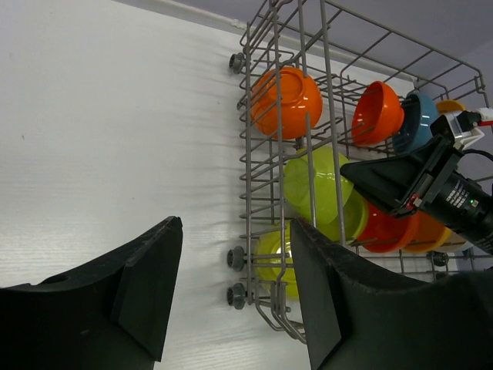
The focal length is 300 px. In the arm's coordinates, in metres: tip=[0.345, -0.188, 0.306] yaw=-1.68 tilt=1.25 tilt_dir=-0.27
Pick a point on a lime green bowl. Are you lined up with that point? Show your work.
Lime green bowl: at (296, 186)
Where the gripper would land, going straight down: (150, 265)
Error right in the picture: about 0.157 m
Error up in the picture: about 0.096 m
Picture right, in the arm's axes = (cos(yaw), sin(yaw)) = (cos(-1.68), sin(-1.68)) = (-0.109, -0.994)
Picture up, in the arm's axes = (-sin(yaw), cos(yaw)) = (0.994, -0.109)
Move = error right * picture right + error up * picture up = 0.157 * (-0.109, -0.994) + 0.096 * (0.994, -0.109) = (0.078, -0.167) m
New position = tip + move = (0.345, -0.188) + (0.078, -0.167) = (0.423, -0.355) m
Distance to move = sqrt(0.078^2 + (-0.167)^2) = 0.184 m
Lined up (within 0.02 m)? 0.184 >= 0.02, so no
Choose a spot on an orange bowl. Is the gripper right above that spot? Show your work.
Orange bowl: at (386, 234)
Where the gripper would land, going straight down: (150, 265)
Error right in the picture: about 0.338 m
Error up in the picture: about 0.050 m
Picture right, in the arm's axes = (cos(yaw), sin(yaw)) = (cos(-1.68), sin(-1.68)) = (-0.109, -0.994)
Picture up, in the arm's axes = (-sin(yaw), cos(yaw)) = (0.994, -0.109)
Move = error right * picture right + error up * picture up = 0.338 * (-0.109, -0.994) + 0.050 * (0.994, -0.109) = (0.013, -0.341) m
New position = tip + move = (0.345, -0.188) + (0.013, -0.341) = (0.358, -0.529) m
Distance to move = sqrt(0.013^2 + (-0.341)^2) = 0.341 m
Lined up (within 0.02 m)? 0.341 >= 0.02, so no
